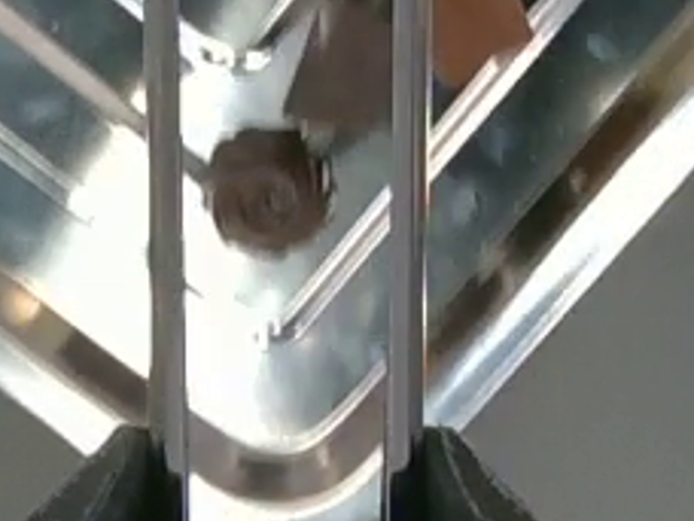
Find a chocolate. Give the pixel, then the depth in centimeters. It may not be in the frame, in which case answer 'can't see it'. (272, 187), 25.3 cm
